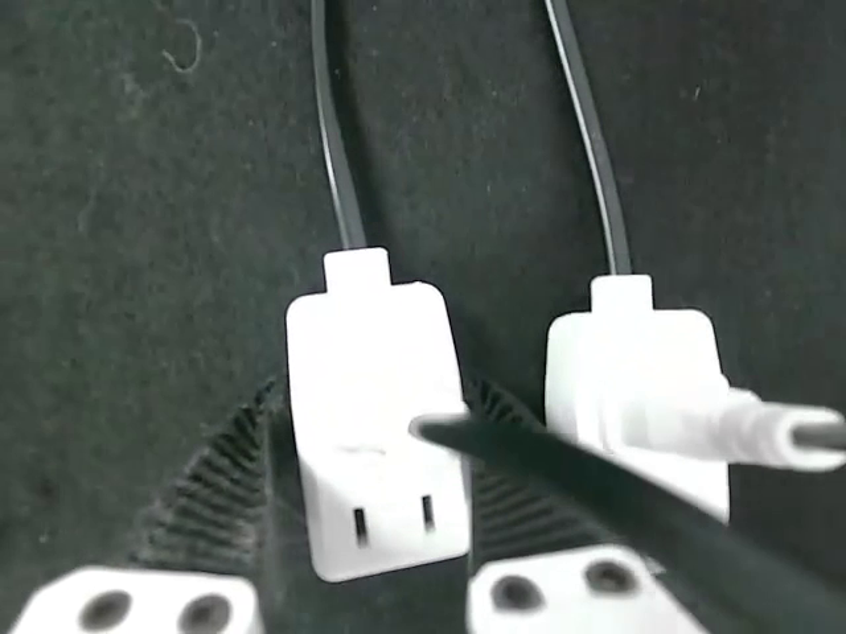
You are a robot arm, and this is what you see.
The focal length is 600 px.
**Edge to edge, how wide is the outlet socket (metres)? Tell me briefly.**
Somewhere near 0.028 m.

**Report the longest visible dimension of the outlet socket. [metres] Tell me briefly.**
It's about 0.053 m long.

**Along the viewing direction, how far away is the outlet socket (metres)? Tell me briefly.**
I'd estimate 0.099 m.

